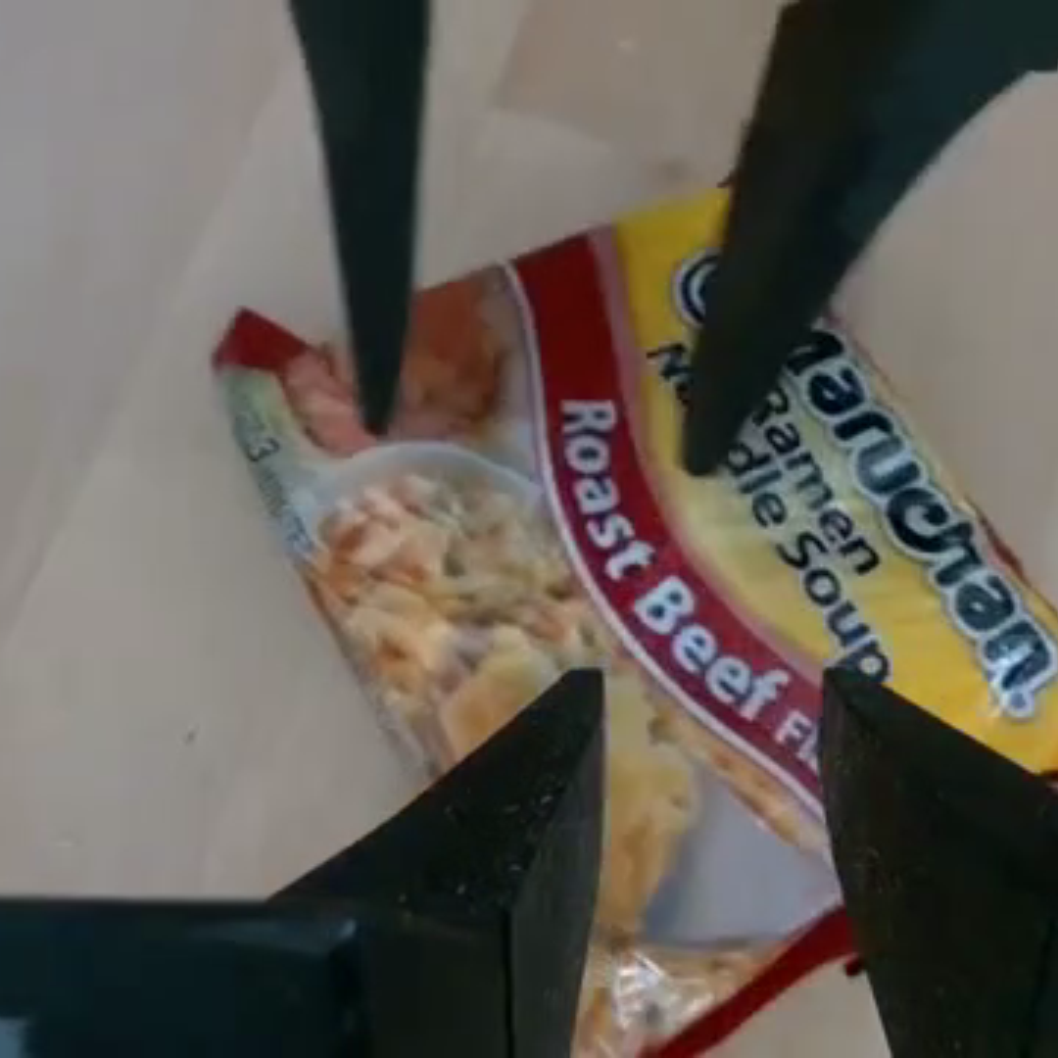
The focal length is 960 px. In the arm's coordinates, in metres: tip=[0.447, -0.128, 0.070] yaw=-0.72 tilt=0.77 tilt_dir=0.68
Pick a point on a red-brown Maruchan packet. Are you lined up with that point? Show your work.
Red-brown Maruchan packet: pixel (515, 553)
Where the gripper would land if it went straight down: (649, 762)
Error right in the picture ≈ -0.021 m
Error up in the picture ≈ 0.032 m
Picture right, in the arm's axes = (cos(yaw), sin(yaw)) = (cos(-0.72), sin(-0.72)) = (0.752, -0.659)
Picture up, in the arm's axes = (-sin(yaw), cos(yaw)) = (0.659, 0.752)
Move = error right · picture right + error up · picture up = -0.021 · (0.752, -0.659) + 0.032 · (0.659, 0.752) = (0.005, 0.038) m
Target = tip + move = (0.447, -0.128) + (0.005, 0.038) = (0.452, -0.090) m
Distance to move = √(0.005² + 0.038²) = 0.038 m
Lined up (within 0.02 m)? 0.038 ≥ 0.02, so no
